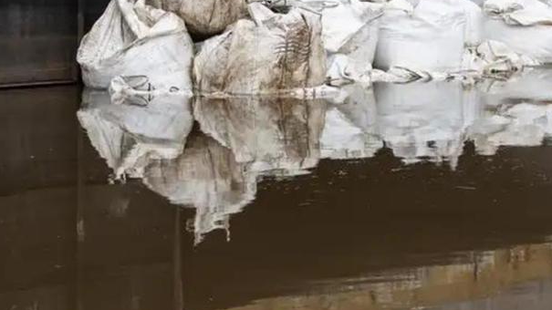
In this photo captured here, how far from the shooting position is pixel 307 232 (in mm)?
6411

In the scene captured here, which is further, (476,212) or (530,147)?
(530,147)

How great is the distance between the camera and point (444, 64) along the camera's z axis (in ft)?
42.0

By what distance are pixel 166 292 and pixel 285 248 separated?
778mm

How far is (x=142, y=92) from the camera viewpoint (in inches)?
443

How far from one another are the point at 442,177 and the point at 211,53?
381 centimetres

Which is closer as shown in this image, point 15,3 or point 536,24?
point 15,3

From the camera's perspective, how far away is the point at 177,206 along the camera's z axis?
22.7ft

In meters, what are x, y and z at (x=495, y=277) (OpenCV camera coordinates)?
(0.84, 0.47, 5.72)

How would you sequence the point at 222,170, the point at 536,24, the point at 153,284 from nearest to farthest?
the point at 153,284, the point at 222,170, the point at 536,24

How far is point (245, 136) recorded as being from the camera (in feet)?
30.0

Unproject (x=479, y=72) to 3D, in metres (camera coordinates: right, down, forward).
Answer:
(1.76, -0.72, 12.97)

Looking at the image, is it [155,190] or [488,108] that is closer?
[155,190]

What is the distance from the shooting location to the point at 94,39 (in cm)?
1154

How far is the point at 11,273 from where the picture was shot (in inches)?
223

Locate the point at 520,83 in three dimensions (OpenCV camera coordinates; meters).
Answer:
(2.05, -0.60, 12.52)

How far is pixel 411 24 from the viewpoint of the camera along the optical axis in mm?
12543

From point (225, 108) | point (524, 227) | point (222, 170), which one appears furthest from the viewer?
point (225, 108)

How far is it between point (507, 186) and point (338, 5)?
509 centimetres

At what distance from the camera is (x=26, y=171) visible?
7.95 m

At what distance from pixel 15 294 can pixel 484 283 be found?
1.71 meters

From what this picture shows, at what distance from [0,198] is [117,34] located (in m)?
4.43

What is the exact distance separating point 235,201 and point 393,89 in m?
4.95
